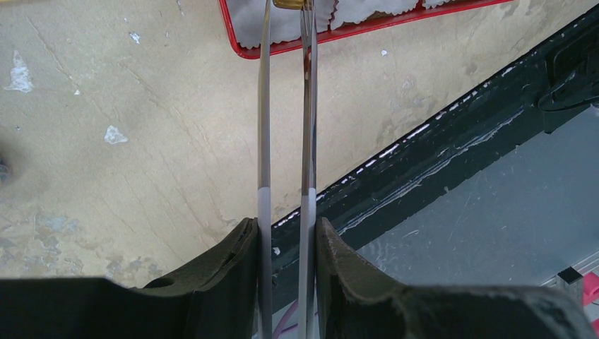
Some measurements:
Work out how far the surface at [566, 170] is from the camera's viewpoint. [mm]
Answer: About 443 millimeters
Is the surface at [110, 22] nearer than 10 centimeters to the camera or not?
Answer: No
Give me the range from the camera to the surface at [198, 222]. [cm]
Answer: About 32.8 centimeters
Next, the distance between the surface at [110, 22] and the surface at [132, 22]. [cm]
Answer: About 1.5 centimeters
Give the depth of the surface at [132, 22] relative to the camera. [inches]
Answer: About 8.7 inches
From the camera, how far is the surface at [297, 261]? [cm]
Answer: About 38.8 centimeters
